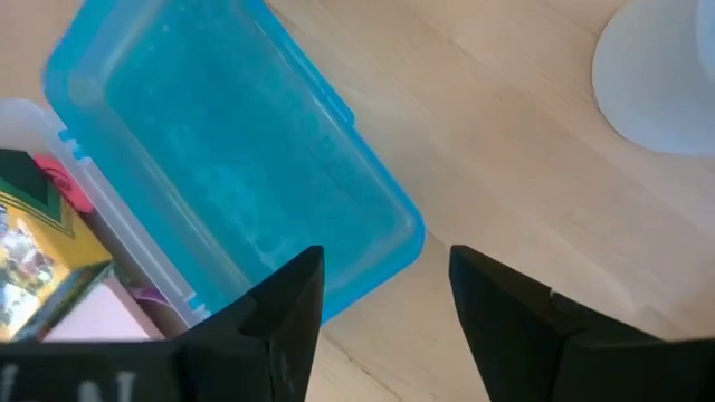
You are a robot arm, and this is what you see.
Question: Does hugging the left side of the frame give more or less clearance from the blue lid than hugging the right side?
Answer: Less

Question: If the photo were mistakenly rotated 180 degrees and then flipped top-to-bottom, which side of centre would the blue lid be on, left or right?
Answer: Right

